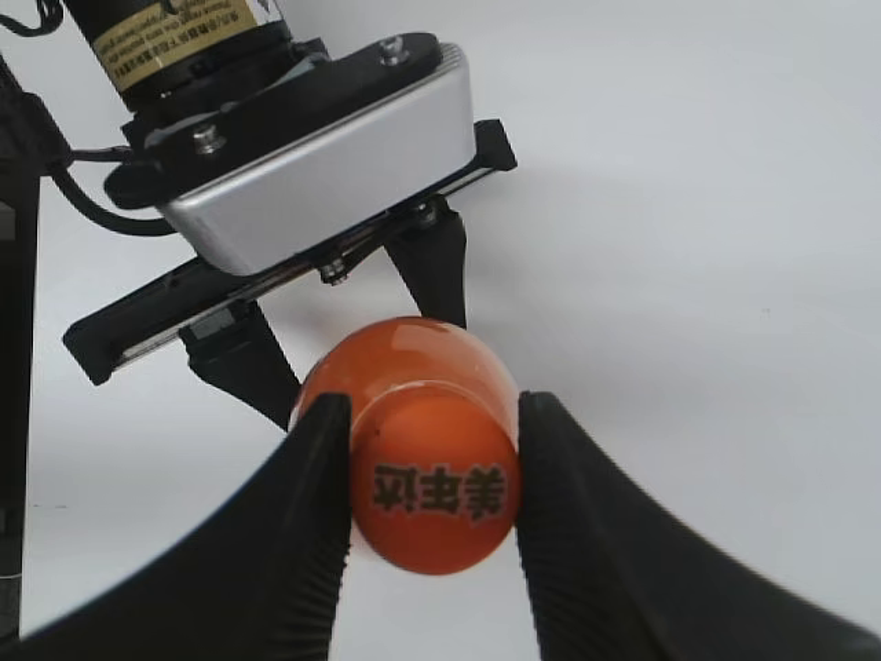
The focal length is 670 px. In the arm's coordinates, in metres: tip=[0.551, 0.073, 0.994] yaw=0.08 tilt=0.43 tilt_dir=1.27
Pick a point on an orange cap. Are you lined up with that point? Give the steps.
Orange cap: at (437, 485)
Where the gripper would land: (437, 446)
Gap right in the image ≈ -0.002 m
Gap up in the image ≈ -0.003 m
Image right, in the arm's axes = (cos(yaw), sin(yaw)) = (cos(0.08), sin(0.08)) = (0.997, 0.080)
Image up, in the arm's axes = (-sin(yaw), cos(yaw)) = (-0.080, 0.997)
Move = gap right × image right + gap up × image up = -0.002 × (0.997, 0.080) + (-0.003) × (-0.080, 0.997) = (-0.002, -0.003) m
Target = tip + move = (0.551, 0.073) + (-0.002, -0.003) = (0.549, 0.070) m
Distance to move = √((-0.002)² + (-0.003)²) = 0.004 m
Lined up (within 0.02 m)? 0.004 < 0.02, so yes
